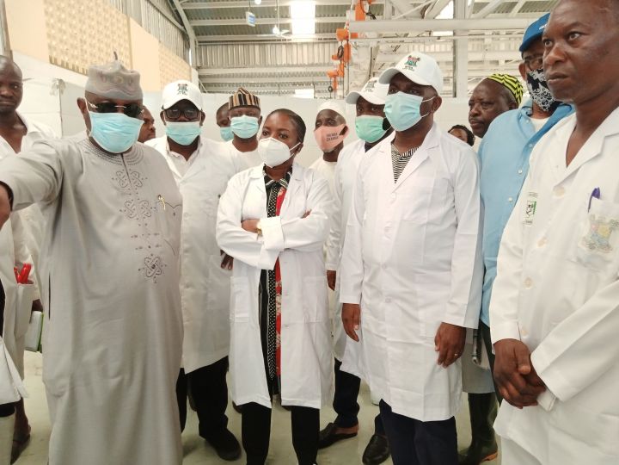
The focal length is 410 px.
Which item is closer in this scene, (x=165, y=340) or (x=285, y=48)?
(x=165, y=340)

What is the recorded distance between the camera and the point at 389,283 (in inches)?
60.0

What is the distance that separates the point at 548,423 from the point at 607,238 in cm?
46

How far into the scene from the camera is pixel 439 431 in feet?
4.89

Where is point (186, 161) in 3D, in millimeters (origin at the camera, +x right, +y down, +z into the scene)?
(-655, -379, 2195)

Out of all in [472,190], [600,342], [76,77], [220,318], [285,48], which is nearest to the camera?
[600,342]

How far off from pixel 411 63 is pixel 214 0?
7891mm

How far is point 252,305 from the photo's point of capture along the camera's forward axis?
5.66ft

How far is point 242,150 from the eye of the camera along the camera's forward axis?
292 centimetres

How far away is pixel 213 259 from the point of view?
212 cm

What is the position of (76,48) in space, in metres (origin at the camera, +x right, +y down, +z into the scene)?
(-2.83, -2.23, 4.98)

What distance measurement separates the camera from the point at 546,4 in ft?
24.4

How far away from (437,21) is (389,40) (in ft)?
2.09

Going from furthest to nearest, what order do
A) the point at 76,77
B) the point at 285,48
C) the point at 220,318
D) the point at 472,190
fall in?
1. the point at 285,48
2. the point at 76,77
3. the point at 220,318
4. the point at 472,190

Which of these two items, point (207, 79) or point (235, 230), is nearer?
point (235, 230)

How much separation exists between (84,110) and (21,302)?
860mm

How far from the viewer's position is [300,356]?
1.70m

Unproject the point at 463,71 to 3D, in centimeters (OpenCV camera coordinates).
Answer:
(212, -221, 564)

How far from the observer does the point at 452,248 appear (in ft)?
4.91

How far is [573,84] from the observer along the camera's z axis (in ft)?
3.16

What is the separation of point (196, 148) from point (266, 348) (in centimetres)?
114

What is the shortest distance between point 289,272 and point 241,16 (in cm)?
852

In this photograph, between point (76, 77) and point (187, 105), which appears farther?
point (76, 77)
